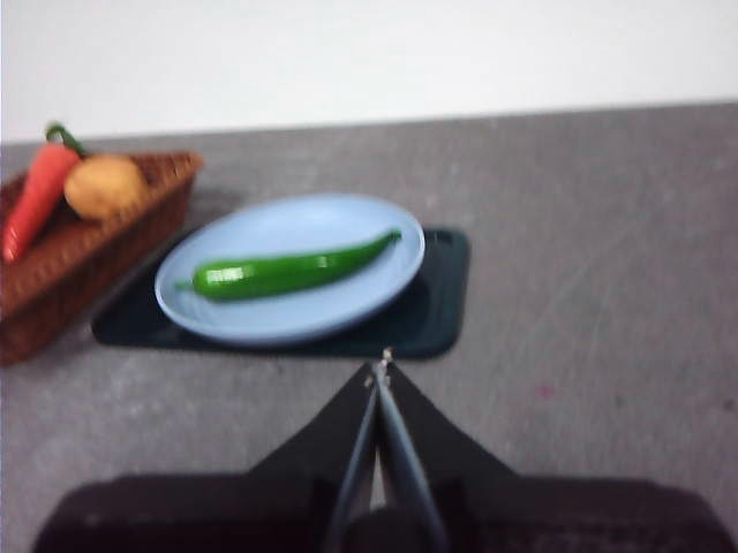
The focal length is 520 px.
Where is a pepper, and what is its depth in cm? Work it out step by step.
Pixel: (228, 279)
Endpoints: (183, 289), (378, 254)
Apparent span = √((378 − 183)² + (289 − 254)²) = 198 px
Real span ≈ 14.8 cm
Distance from the camera = focal length × real span / apparent span = 520 × 14.8 / 198 = 38.9 cm
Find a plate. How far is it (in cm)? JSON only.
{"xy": [316, 221], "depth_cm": 46.0}
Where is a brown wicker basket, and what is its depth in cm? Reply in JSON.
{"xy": [75, 259], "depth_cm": 36.4}
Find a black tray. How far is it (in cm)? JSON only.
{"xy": [421, 323], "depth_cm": 34.4}
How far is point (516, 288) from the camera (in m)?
0.37
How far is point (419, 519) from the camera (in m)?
0.08
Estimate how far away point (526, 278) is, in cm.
37.8
